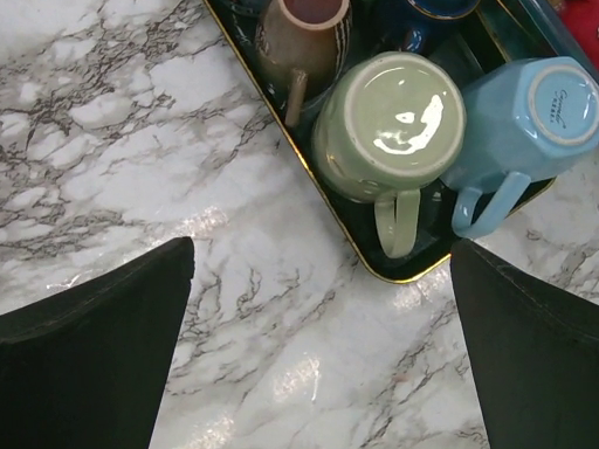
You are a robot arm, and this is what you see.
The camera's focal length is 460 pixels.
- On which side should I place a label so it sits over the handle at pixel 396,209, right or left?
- right
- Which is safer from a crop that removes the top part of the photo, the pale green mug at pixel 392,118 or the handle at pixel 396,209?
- the handle
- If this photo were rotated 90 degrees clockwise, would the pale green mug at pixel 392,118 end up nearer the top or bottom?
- bottom
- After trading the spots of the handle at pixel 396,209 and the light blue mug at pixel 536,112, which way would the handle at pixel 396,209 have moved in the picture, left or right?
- right
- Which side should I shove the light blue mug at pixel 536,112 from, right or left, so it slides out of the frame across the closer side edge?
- left
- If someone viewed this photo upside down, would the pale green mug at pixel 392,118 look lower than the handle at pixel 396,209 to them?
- yes
